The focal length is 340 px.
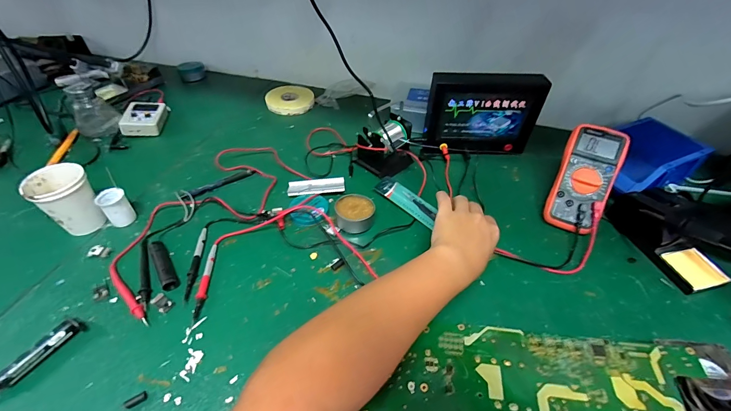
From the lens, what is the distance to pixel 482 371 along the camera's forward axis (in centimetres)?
35.0

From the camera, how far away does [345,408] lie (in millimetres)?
244

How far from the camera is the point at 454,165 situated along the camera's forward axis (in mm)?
663

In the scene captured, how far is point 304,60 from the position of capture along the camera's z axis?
84.3cm

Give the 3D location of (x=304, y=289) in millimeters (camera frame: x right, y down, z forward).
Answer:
(-83, 115, 464)

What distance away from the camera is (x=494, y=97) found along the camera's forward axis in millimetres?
611

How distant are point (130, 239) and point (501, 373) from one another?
0.536 meters

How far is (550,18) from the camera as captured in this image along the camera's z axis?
60.3cm

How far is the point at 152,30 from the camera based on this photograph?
901 millimetres

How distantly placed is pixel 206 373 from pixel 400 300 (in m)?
0.243

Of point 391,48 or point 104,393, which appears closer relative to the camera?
point 104,393

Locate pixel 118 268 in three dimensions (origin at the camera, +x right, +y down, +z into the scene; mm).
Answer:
(-347, 88, 477)

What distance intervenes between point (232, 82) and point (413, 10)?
1.640 ft

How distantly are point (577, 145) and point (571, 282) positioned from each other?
225 millimetres

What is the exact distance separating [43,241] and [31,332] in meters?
0.167

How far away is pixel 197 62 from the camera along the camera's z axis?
35.22 inches

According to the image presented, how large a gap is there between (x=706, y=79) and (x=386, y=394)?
93.1cm

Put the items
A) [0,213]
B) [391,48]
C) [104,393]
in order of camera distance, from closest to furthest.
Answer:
[104,393], [0,213], [391,48]

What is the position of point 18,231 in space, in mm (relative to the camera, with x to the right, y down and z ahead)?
(-540, 40, 529)

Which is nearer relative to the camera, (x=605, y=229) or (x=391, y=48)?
(x=605, y=229)

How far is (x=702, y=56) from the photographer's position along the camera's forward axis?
2.294 ft

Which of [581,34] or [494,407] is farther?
[581,34]

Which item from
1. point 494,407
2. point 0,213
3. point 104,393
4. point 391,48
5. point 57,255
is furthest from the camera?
point 391,48
